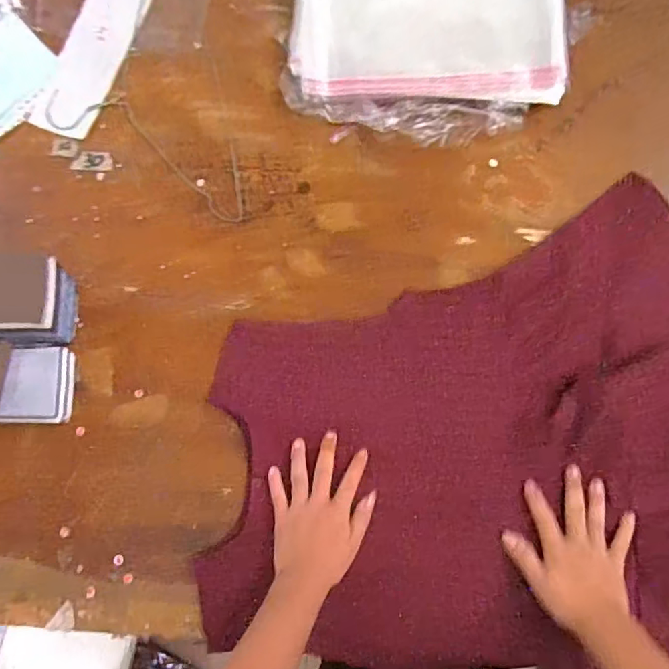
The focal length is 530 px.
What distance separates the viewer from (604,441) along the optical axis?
22.87 inches

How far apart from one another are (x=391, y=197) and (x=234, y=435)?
0.348m

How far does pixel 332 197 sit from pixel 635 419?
43.6cm

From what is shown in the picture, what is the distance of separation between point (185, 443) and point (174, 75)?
0.465 metres

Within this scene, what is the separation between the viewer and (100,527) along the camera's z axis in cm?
56.7

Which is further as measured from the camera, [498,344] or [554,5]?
[554,5]

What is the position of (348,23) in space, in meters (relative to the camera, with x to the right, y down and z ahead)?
(0.014, -0.355, 0.699)

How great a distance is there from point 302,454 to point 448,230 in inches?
12.65

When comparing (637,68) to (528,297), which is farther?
(637,68)

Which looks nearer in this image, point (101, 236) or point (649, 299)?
point (649, 299)

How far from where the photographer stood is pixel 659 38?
730mm

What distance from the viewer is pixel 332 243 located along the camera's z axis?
26.57 inches

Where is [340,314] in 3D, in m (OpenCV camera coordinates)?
(0.006, -0.019, 0.647)

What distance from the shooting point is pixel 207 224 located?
2.218 feet

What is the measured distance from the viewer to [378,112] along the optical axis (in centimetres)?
68.2

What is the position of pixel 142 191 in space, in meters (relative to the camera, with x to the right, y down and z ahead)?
(-0.239, -0.169, 0.692)

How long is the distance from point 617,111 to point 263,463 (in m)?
0.597

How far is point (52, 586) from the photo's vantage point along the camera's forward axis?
54.3 centimetres

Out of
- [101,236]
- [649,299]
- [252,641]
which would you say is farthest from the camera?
[101,236]

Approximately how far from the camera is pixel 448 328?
2.078 feet

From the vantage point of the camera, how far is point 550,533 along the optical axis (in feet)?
1.777

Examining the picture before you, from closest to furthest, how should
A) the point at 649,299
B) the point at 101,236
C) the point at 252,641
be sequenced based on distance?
the point at 252,641
the point at 649,299
the point at 101,236

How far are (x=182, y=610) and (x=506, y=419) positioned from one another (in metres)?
0.419
